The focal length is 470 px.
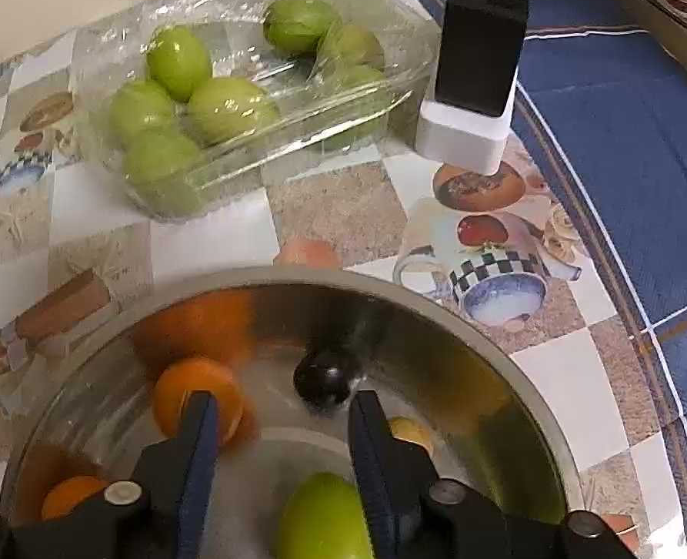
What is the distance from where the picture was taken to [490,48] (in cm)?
19.0

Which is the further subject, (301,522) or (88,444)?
(88,444)

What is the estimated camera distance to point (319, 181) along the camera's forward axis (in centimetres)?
24.9

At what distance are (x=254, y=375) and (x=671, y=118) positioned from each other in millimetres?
328

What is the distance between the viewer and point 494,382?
0.170 m

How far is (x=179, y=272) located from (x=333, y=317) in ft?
0.286

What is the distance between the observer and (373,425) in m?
0.097

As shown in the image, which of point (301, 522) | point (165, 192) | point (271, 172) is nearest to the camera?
point (301, 522)

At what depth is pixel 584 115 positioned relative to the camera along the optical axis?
268 millimetres

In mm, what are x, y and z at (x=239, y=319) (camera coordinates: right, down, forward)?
(-43, 17, 194)

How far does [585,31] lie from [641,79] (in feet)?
0.208

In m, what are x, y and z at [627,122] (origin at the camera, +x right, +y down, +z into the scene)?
(0.195, -0.104, 0.265)

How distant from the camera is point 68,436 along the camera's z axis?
171mm

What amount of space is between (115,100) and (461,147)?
0.639ft

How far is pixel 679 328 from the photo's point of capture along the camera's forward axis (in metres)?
0.202

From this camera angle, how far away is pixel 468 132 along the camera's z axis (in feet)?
0.745

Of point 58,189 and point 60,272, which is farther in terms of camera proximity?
point 58,189

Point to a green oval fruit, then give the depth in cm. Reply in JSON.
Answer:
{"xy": [325, 540], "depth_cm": 14.1}
